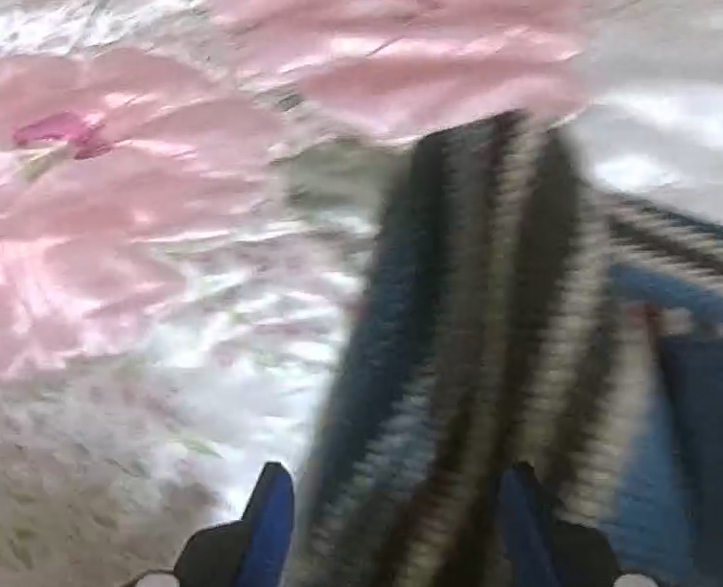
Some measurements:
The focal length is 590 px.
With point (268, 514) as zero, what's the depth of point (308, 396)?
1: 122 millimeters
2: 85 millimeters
2

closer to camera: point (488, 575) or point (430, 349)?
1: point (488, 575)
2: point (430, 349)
1

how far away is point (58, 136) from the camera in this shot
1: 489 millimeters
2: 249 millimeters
2

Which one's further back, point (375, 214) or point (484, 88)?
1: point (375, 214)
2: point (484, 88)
2

